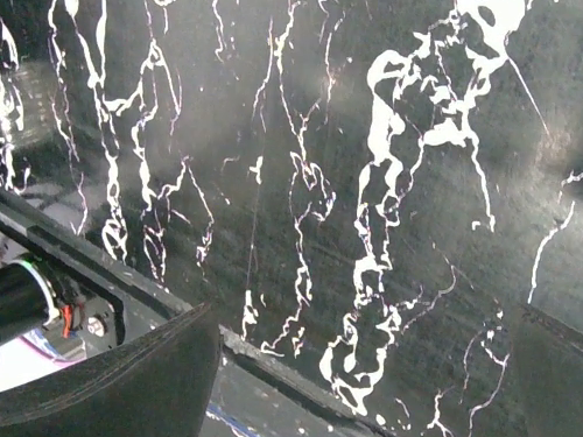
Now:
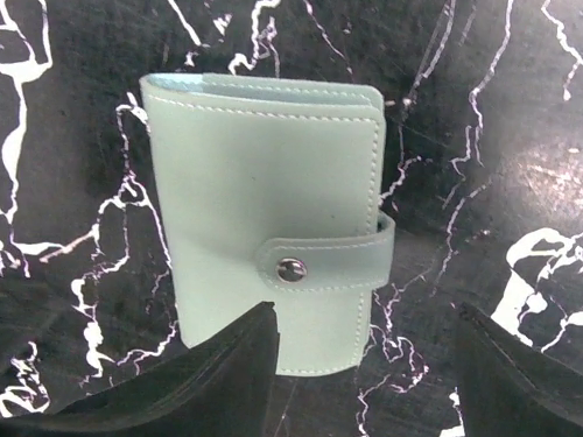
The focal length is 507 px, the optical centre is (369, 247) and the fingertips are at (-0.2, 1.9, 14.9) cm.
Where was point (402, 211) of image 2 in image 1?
[297, 49]
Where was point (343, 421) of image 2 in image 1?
[288, 250]
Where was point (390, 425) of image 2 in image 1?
[319, 255]
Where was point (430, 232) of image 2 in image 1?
[315, 64]
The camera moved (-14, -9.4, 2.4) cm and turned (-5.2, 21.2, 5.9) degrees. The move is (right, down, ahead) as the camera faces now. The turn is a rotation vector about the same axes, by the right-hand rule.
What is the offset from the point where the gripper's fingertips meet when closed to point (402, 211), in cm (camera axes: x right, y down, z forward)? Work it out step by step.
Same point in image 1: (297, 49)
Lens distortion: small
With the camera's turn undone = (297, 49) rotated by (5.2, -21.2, -5.9) degrees = (48, -20)
Parallax in x = 48 − 402 = -354 px
Pixels from centre = 48 − 369 = -321 px
Depth = (focal length × move right − pixels from centre × move ahead) / parallax = (507 × (-14) − (-321) × 2.4) / (-354) = (-7098 − (-770.4)) / (-354) = -6327.6 / (-354) = 17.9 cm
Right of the camera = (x − centre x) × depth / focal length = (402 − 369) × 17.9 / 507 = 1.2 cm
Down from the camera = (y − centre y) × depth / focal length = (211 − 247) × 17.9 / 507 = -1.3 cm
Offset = (right, down, depth) − fingertips = (1.2, -1.3, 17.9) − (-0.2, 1.9, 14.9) = (1.4, -3.2, 3.0) cm
Would the fingertips close on that exact spot? no
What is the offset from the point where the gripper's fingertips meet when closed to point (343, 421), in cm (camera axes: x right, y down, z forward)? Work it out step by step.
Same point in image 1: (288, 250)
Lens distortion: small
With the camera's turn undone = (288, 250) rotated by (5.2, -21.2, -5.9) degrees = (71, 221)
Parallax in x = 71 − 343 = -272 px
Pixels from centre = 71 − 369 = -298 px
Depth = (focal length × move right − pixels from centre × move ahead) / parallax = (507 × (-14) − (-298) × 2.4) / (-272) = (-7098 − (-715.2)) / (-272) = -6382.8 / (-272) = 23.5 cm
Right of the camera = (x − centre x) × depth / focal length = (343 − 369) × 23.5 / 507 = -1.2 cm
Down from the camera = (y − centre y) × depth / focal length = (421 − 247) × 23.5 / 507 = 8.1 cm
Offset = (right, down, depth) − fingertips = (-1.2, 8.1, 23.5) − (-0.2, 1.9, 14.9) = (-1.0, 6.2, 8.6) cm
Would the fingertips close on that exact spot? no
